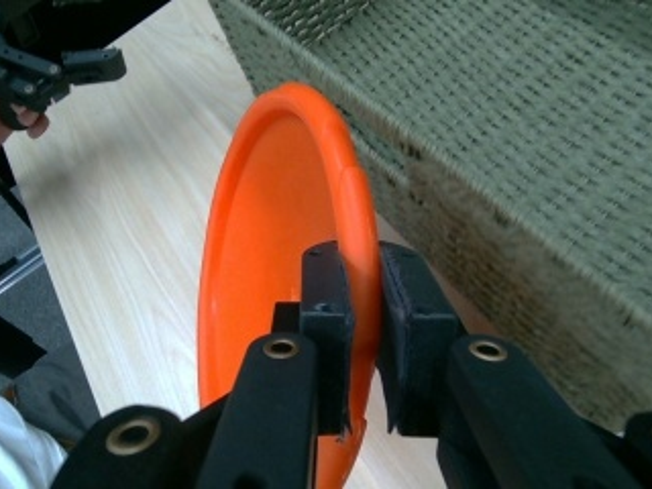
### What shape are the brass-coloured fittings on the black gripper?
round rings

### whats closer to the camera the spot at [206, 70] or the basket at [573, 174]
the basket at [573, 174]

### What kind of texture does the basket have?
a woven texture

### please estimate depth for the spot at [471, 292]
I need it in inches.
10.6 inches

### What's the depth of the spot at [94, 117] in this frame? I need it in inches.
19.1 inches

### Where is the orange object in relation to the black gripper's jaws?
The orange object's rim is held between the gripper's jaws.

